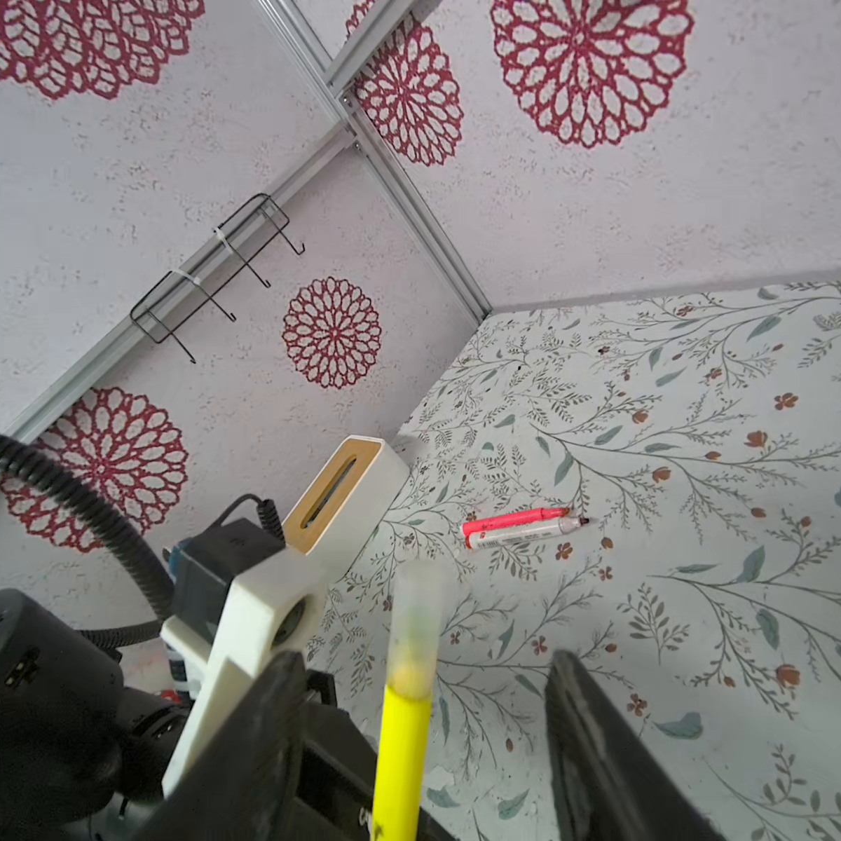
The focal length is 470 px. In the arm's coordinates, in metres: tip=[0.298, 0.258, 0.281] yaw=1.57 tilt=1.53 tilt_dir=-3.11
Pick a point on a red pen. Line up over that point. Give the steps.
Red pen: at (501, 523)
Where the gripper would land: below the picture
Gap right in the picture ≈ -0.078 m
Gap up in the picture ≈ 0.299 m
Picture right, in the arm's axes = (cos(yaw), sin(yaw)) = (cos(1.57), sin(1.57)) = (0.001, 1.000)
Picture up, in the arm's axes = (-sin(yaw), cos(yaw)) = (-1.000, 0.001)
Move = gap right × picture right + gap up × picture up = -0.078 × (0.001, 1.000) + 0.299 × (-1.000, 0.001) = (-0.299, -0.078) m
New position = tip + move = (0.298, 0.258) + (-0.299, -0.078) = (-0.001, 0.180) m
Length of the move = √((-0.299)² + (-0.078)²) = 0.309 m
Lined up already (within 0.02 m)? 0.309 ≥ 0.02, so no
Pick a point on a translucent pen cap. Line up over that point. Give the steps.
Translucent pen cap: at (417, 612)
Where the gripper would land: below the picture
Gap right in the picture ≈ -0.016 m
Gap up in the picture ≈ 0.034 m
Picture right, in the arm's axes = (cos(yaw), sin(yaw)) = (cos(1.57), sin(1.57)) = (0.001, 1.000)
Picture up, in the arm's axes = (-sin(yaw), cos(yaw)) = (-1.000, 0.001)
Move = gap right × picture right + gap up × picture up = -0.016 × (0.001, 1.000) + 0.034 × (-1.000, 0.001) = (-0.034, -0.016) m
New position = tip + move = (0.298, 0.258) + (-0.034, -0.016) = (0.264, 0.242) m
Length of the move = √((-0.034)² + (-0.016)²) = 0.038 m
Lined up already (within 0.02 m)? 0.038 ≥ 0.02, so no
